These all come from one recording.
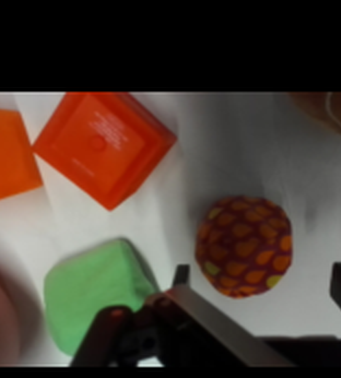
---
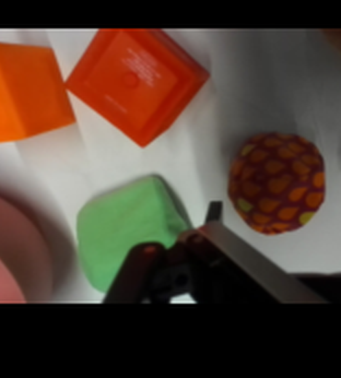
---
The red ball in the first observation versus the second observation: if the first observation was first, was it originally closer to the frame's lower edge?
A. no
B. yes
B. yes
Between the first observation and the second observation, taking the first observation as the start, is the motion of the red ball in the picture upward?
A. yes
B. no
A. yes
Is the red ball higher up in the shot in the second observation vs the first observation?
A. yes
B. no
A. yes
